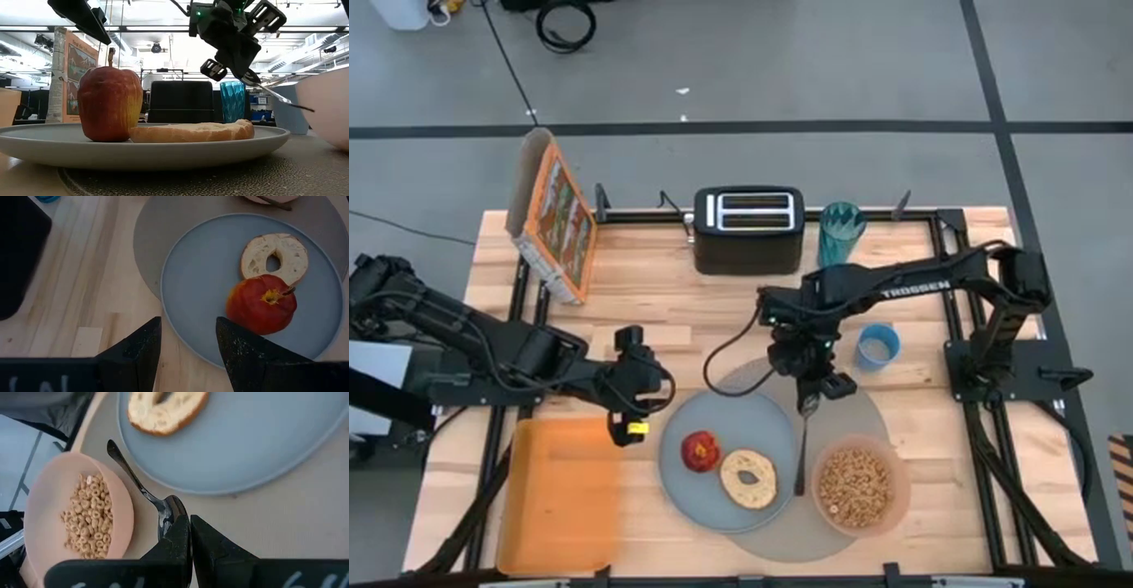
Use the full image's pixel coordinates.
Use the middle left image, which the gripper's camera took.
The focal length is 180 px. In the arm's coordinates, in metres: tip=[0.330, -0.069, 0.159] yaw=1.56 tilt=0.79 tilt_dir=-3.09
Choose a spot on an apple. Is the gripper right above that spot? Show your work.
Apple: pixel (261, 302)
Where the gripper would land: (191, 357)
Gap right in the image ≈ 0.079 m
Gap up in the image ≈ 0.046 m
Image right, in the arm's axes = (cos(yaw), sin(yaw)) = (cos(1.56), sin(1.56)) = (0.011, 1.000)
Image up, in the arm's axes = (-sin(yaw), cos(yaw)) = (-1.000, 0.011)
Move = gap right × image right + gap up × image up = 0.079 × (0.011, 1.000) + 0.046 × (-1.000, 0.011) = (-0.045, 0.080) m
New position = tip + move = (0.330, -0.069) + (-0.045, 0.080) = (0.285, 0.011) m
Length of the move = √((-0.045)² + 0.080²) = 0.092 m
Lined up (within 0.02 m)? 0.092 ≥ 0.02, so no
